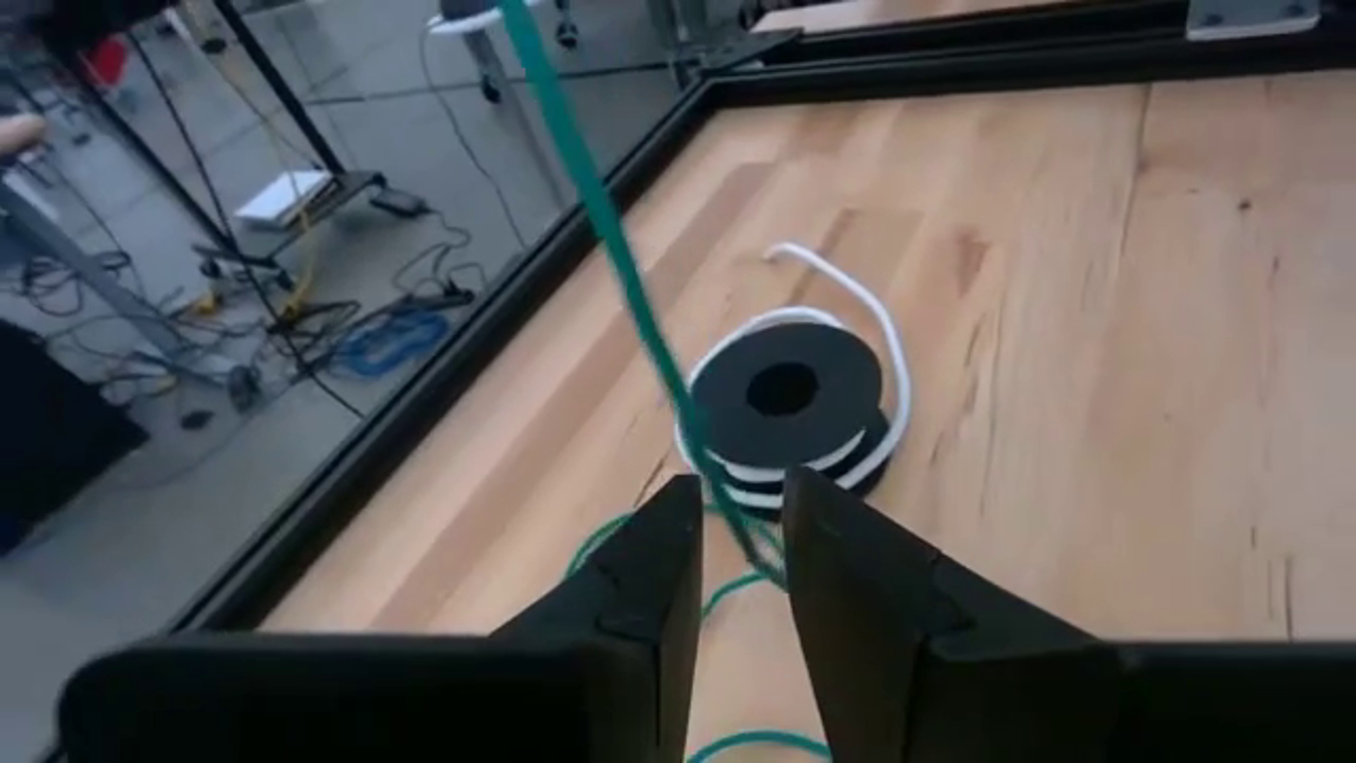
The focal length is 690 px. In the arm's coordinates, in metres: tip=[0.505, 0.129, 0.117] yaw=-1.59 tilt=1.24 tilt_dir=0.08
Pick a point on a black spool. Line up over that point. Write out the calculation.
Black spool: at (784, 393)
Spot straight below the gripper: below the picture
Offset right in the picture ≈ 0.005 m
Offset up in the picture ≈ 0.117 m
Picture right, in the arm's axes = (cos(yaw), sin(yaw)) = (cos(-1.59), sin(-1.59)) = (-0.019, -1.000)
Picture up, in the arm's axes = (-sin(yaw), cos(yaw)) = (1.000, -0.019)
Move = offset right * picture right + offset up * picture up = 0.005 * (-0.019, -1.000) + 0.117 * (1.000, -0.019) = (0.117, -0.007) m
Goal = tip + move = (0.505, 0.129) + (0.117, -0.007) = (0.622, 0.122) m
Length of the move = sqrt(0.117^2 + (-0.007)^2) = 0.117 m
Lined up before moving (within 0.02 m)? 0.117 >= 0.02, so no
